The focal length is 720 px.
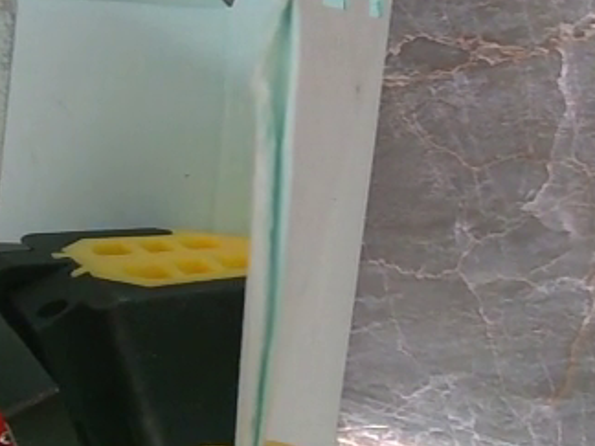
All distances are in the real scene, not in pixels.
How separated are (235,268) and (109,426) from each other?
4.8cm

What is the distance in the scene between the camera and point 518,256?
0.186 m

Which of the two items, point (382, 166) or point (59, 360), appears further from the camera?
point (382, 166)

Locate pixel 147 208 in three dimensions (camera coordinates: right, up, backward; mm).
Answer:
(-42, 4, -199)

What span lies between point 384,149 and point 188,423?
0.085 m

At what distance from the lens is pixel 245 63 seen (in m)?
0.185

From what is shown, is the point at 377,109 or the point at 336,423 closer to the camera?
the point at 377,109

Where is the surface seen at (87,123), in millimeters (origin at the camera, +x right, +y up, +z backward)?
(-59, 28, -196)

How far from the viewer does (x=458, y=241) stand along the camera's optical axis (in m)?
0.188

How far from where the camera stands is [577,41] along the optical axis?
171 millimetres

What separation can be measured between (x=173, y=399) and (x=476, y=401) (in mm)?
94

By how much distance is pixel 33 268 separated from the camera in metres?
0.150

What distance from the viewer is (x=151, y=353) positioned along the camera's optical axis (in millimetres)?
135

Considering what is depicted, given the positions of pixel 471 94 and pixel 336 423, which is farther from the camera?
pixel 336 423

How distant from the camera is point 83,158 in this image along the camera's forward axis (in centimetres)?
19.9

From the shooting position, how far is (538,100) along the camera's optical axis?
176mm

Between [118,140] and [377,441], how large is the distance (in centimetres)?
11.1

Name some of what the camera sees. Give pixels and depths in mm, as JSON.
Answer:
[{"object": "paper box", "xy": [131, 70], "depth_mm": 190}]
